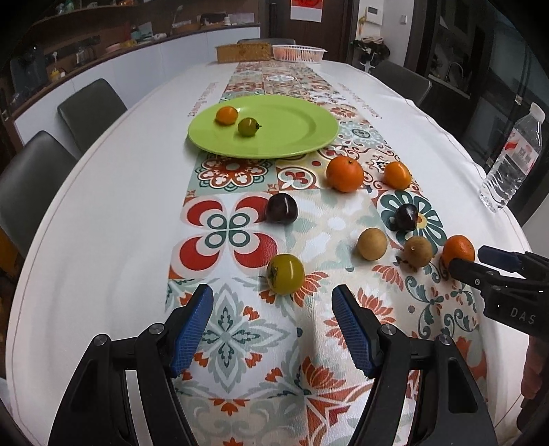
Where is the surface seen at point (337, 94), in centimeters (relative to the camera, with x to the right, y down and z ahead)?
(15.8, -32.6, 44.6)

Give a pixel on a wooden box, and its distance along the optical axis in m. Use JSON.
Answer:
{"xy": [243, 52], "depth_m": 0.741}

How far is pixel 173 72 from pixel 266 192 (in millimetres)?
2017

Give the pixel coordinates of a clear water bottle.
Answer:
[512,158]

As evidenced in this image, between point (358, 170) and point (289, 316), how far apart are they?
0.153 meters

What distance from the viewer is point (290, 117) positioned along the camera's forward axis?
1.040 ft

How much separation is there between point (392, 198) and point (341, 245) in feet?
0.320

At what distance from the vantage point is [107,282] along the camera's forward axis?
0.146m

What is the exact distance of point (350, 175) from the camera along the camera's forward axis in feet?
0.642

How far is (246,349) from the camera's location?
0.124m

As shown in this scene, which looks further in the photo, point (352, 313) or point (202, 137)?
point (202, 137)

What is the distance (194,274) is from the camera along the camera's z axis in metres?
0.157

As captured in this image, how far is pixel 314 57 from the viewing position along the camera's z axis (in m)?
0.764

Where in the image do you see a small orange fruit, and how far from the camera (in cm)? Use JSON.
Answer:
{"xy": [226, 115], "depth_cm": 28.3}

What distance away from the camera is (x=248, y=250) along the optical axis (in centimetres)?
17.2

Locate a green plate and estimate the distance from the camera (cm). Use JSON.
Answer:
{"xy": [292, 136], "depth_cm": 27.6}

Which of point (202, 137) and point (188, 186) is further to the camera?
point (202, 137)

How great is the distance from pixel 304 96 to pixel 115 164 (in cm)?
40.3

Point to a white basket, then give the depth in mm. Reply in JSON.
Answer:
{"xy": [299, 53], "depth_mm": 741}

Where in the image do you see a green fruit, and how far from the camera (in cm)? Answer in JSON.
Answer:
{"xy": [247, 126], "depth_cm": 25.9}

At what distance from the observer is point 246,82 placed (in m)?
0.490

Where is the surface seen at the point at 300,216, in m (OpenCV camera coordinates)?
(0.024, -0.006, 0.195)

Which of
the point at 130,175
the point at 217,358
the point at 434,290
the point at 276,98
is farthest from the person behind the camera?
the point at 276,98
